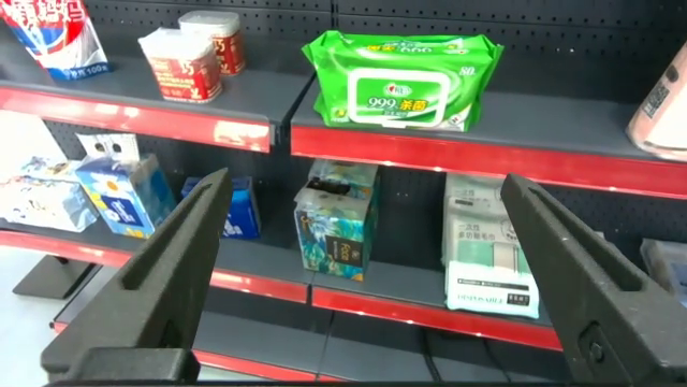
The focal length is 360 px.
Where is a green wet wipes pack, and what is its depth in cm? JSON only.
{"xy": [403, 80], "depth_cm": 40.0}
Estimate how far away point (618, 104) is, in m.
0.51
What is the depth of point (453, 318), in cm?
68.8
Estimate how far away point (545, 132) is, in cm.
45.4
